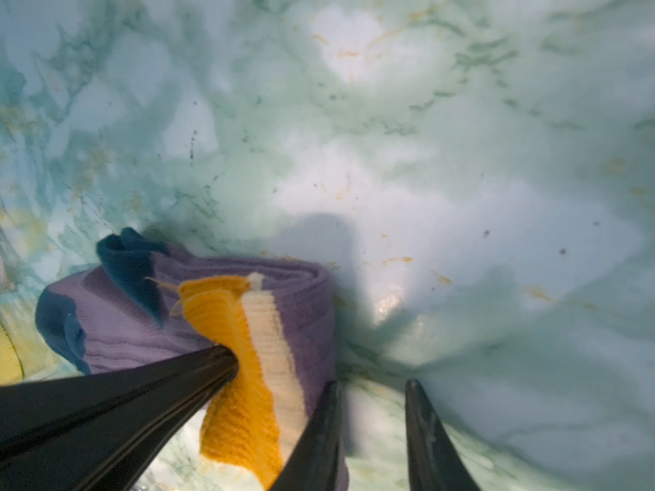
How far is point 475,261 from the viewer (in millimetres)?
71

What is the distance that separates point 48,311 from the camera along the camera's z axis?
0.792 feet

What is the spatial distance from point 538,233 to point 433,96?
0.139 feet

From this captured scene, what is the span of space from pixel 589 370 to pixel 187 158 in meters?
0.159

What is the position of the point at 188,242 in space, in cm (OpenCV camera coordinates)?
(-6.6, -0.2, 14.7)

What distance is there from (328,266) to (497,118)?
2.65 inches

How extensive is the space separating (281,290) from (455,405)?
6.6 cm

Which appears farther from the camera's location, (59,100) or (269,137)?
(59,100)

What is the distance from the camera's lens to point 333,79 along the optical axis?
0.082 meters

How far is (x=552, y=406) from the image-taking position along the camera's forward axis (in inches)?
2.70

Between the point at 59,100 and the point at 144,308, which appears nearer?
the point at 144,308

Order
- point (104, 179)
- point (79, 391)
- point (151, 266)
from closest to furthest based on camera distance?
point (79, 391), point (151, 266), point (104, 179)

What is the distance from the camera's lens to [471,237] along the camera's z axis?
2.76 inches

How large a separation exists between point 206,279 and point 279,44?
3.17 inches

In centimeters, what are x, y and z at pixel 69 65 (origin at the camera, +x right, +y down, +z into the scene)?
(-13.0, -8.7, 16.4)

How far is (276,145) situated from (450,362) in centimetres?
9.0

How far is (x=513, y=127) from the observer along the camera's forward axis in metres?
0.059

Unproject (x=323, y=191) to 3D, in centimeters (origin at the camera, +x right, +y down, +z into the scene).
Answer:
(-0.1, -1.7, 9.4)

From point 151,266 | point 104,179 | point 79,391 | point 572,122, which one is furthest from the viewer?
point 104,179

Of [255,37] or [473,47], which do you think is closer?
[473,47]

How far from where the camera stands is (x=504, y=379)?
7.4 centimetres

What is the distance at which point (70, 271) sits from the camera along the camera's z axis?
0.245 meters

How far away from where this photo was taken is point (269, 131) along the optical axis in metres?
0.101
